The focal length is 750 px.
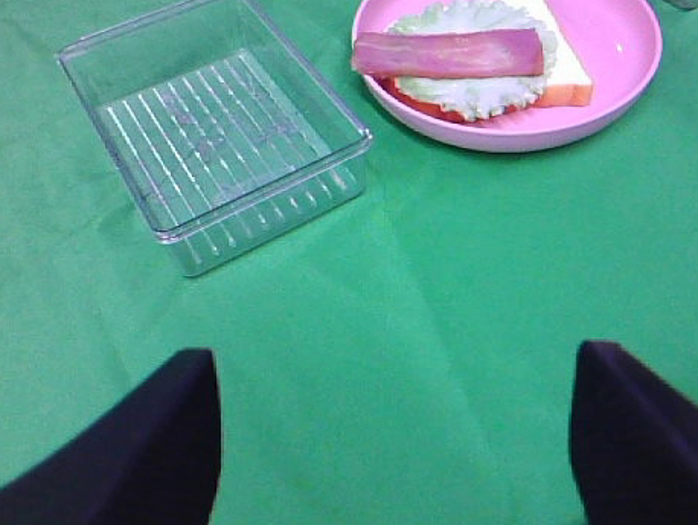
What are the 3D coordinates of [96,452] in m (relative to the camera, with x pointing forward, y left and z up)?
(0.089, 0.028, -0.021)

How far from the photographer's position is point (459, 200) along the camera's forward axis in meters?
0.459

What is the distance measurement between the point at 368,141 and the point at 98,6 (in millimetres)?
309

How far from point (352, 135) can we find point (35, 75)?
268mm

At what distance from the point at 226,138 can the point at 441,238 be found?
6.55 inches

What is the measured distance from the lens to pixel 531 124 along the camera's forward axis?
19.06 inches

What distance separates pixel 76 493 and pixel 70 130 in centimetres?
48.5

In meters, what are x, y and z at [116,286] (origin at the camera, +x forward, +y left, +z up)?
(0.443, 0.133, -0.013)

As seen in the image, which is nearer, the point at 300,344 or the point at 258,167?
the point at 300,344

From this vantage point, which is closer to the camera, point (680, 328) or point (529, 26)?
point (680, 328)

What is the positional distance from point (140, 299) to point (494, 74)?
26.0 centimetres

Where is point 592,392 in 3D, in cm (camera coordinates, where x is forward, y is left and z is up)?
(10.9, -3.5, -1.9)

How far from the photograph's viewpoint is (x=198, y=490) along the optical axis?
11.3 cm

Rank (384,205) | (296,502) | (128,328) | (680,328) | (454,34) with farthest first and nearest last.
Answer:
(454,34) > (384,205) > (128,328) > (680,328) > (296,502)

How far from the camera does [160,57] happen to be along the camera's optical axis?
53.6 centimetres

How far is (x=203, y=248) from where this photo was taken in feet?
1.398

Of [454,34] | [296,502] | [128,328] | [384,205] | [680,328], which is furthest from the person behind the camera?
[454,34]

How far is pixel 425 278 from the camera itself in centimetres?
42.8

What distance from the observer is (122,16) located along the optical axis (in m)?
0.598

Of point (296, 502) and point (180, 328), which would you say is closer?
point (296, 502)

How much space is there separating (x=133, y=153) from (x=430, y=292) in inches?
8.84

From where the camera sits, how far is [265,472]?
0.372 meters

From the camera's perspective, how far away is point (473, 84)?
0.482m
